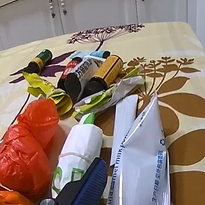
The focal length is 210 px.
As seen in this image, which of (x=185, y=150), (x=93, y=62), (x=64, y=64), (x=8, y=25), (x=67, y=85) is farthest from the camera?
(x=8, y=25)

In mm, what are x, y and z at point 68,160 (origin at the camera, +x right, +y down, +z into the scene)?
(-24, 38, 140)

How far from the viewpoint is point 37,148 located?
0.494 feet

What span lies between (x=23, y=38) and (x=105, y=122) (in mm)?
1207

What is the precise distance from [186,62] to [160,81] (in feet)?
0.191

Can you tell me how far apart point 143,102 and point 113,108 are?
0.031 m

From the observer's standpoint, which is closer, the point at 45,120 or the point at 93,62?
the point at 45,120

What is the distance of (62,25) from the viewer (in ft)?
3.841

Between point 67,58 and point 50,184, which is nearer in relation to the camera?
point 50,184

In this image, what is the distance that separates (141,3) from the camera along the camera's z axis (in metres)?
1.080

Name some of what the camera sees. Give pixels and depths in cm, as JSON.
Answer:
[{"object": "silver-white foil pouch", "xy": [142, 170], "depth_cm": 12.3}]

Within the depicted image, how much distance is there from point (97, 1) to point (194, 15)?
56.4 centimetres

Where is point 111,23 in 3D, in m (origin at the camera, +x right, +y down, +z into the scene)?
(0.028, -0.448, 1.160)

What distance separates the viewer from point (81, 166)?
136 millimetres

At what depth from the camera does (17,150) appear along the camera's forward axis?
0.464 feet

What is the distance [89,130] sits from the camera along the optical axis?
0.160 metres

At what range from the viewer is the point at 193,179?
0.424ft

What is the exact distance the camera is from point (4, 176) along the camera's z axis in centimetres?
12.7
